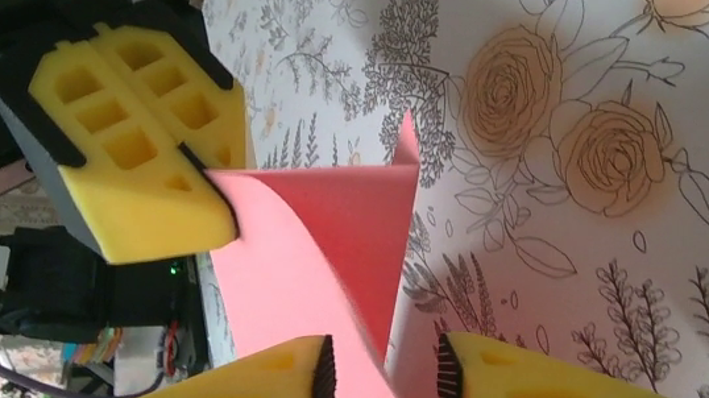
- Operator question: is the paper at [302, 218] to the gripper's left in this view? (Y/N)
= Y
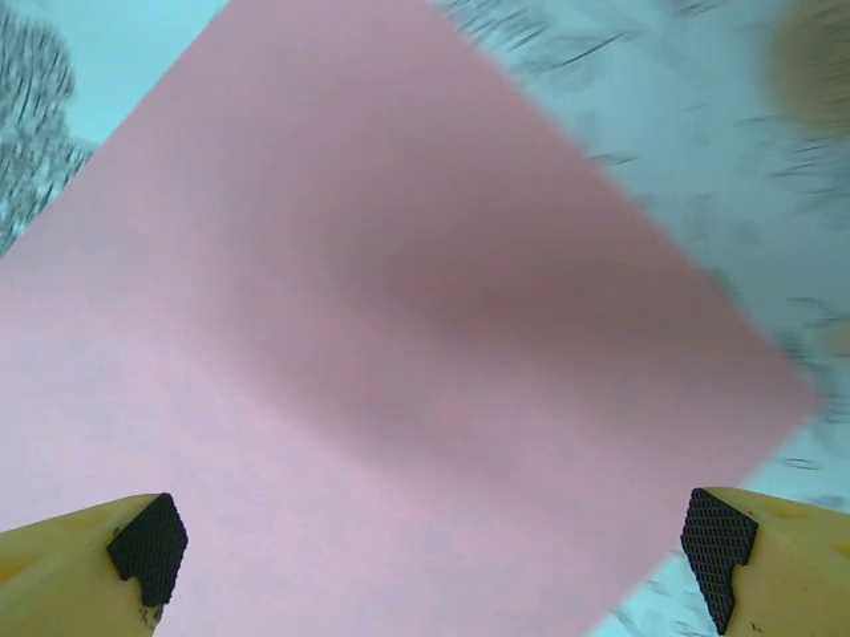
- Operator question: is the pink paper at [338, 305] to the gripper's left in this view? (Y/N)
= Y
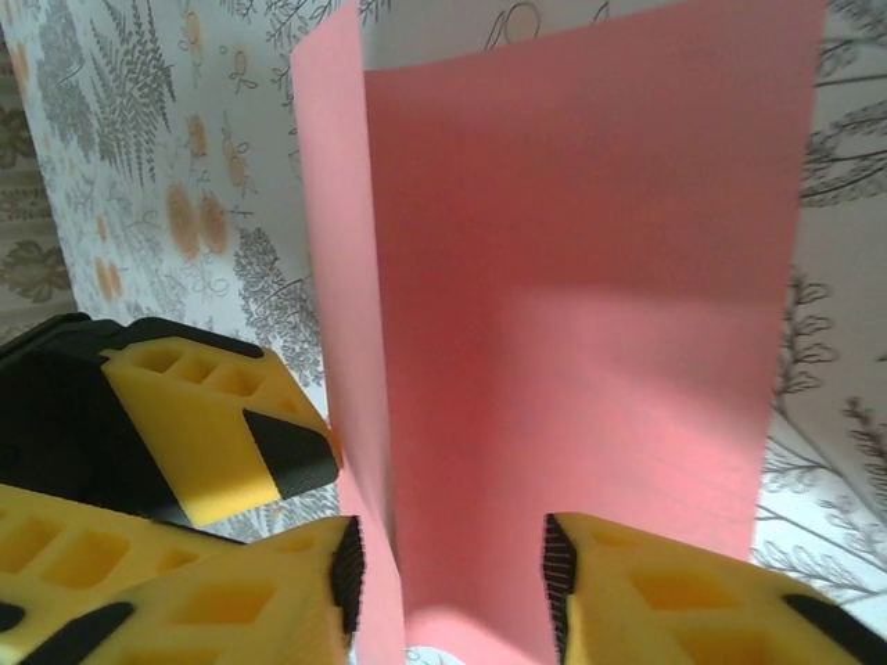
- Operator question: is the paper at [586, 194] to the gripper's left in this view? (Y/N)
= N
